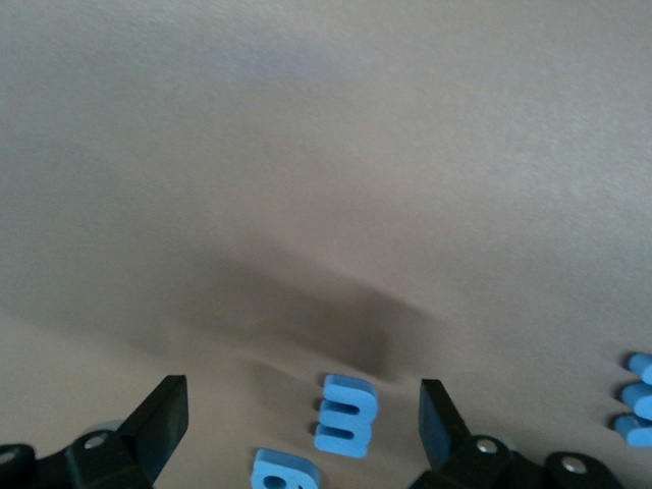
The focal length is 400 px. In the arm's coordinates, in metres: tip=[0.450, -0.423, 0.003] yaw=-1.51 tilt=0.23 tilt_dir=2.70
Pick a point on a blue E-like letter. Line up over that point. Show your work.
Blue E-like letter: pixel (346, 414)
Spot straight below the gripper: (309, 379)
Gap right in the picture ≈ 0.017 m
Gap up in the picture ≈ -0.011 m
Picture right, in the arm's axes = (cos(yaw), sin(yaw)) = (cos(-1.51), sin(-1.51)) = (0.061, -0.998)
Picture up, in the arm's axes = (-sin(yaw), cos(yaw)) = (0.998, 0.061)
Move = gap right * picture right + gap up * picture up = 0.017 * (0.061, -0.998) + (-0.011) * (0.998, 0.061) = (-0.010, -0.018) m
Target = tip + move = (0.450, -0.423) + (-0.010, -0.018) = (0.440, -0.441) m
Distance to move = sqrt((-0.010)^2 + (-0.018)^2) = 0.021 m
Lined up to begin with (within 0.02 m)? 0.021 >= 0.02, so no
